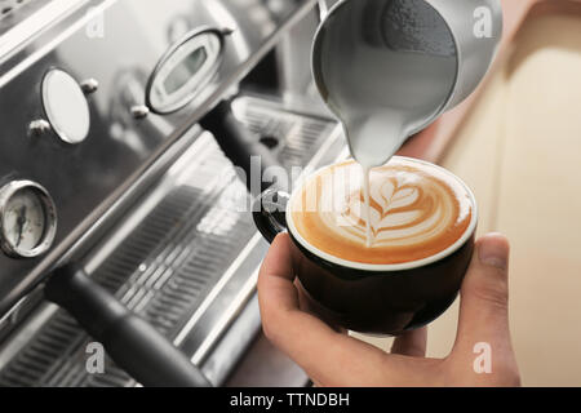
the black coffee cup @ <369, 283> depth (from camera) (millimeters): 530
point-to-point distance pixel <240, 52>–the black coffee cup @ <369, 283> (millimeters): 229
closest to lens, pixel <240, 52> or pixel <320, 283>: pixel <320, 283>
depth of pixel <134, 165> (millimeters): 622
dist pixel <320, 283> to pixel <115, 133> (millimeters): 153
pixel <115, 133> depth (from camera) (millimeters): 609
